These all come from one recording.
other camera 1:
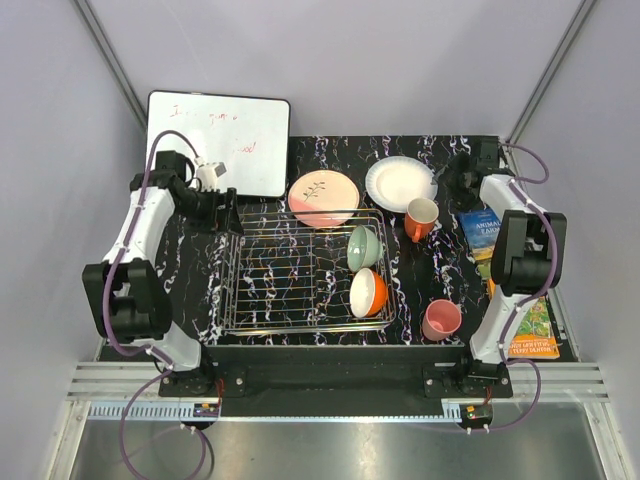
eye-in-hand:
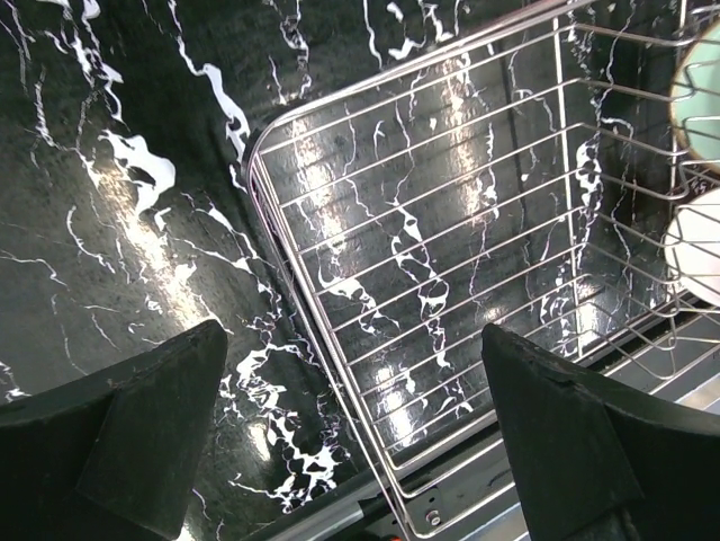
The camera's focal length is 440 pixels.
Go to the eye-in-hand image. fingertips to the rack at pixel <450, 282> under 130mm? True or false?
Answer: false
